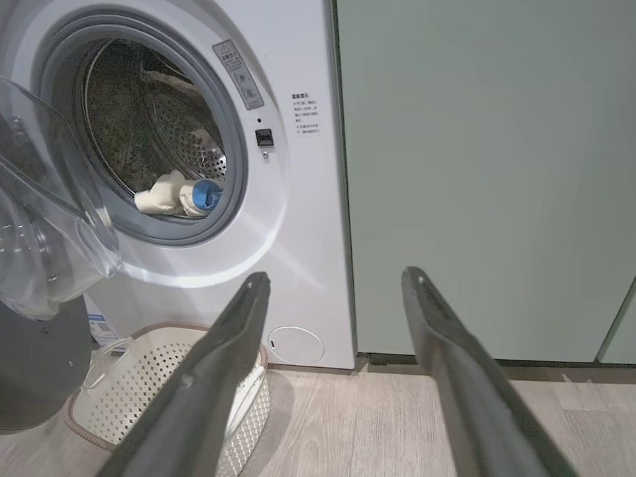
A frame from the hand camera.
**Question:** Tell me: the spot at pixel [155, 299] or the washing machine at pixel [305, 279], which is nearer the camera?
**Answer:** the washing machine at pixel [305, 279]

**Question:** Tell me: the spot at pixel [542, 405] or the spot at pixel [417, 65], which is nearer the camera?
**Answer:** the spot at pixel [417, 65]

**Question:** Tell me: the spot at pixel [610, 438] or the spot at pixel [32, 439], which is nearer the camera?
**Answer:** the spot at pixel [610, 438]

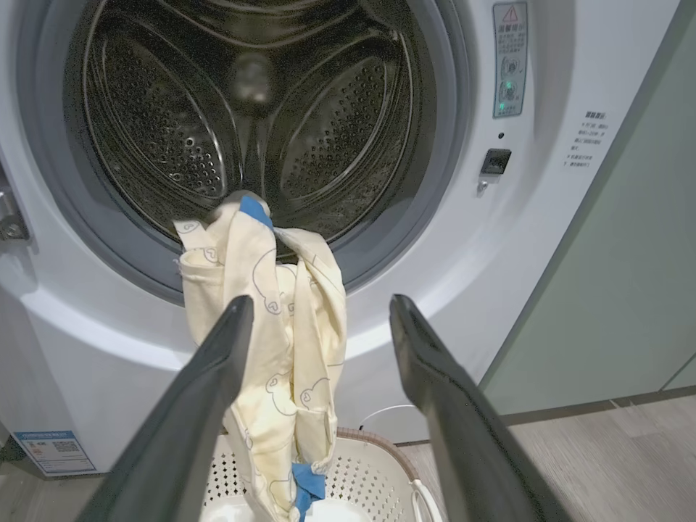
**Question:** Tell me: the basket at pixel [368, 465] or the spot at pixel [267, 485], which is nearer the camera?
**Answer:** the spot at pixel [267, 485]

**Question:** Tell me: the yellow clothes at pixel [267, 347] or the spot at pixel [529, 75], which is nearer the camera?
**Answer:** the spot at pixel [529, 75]

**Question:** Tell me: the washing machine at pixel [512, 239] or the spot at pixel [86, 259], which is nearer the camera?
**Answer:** the spot at pixel [86, 259]

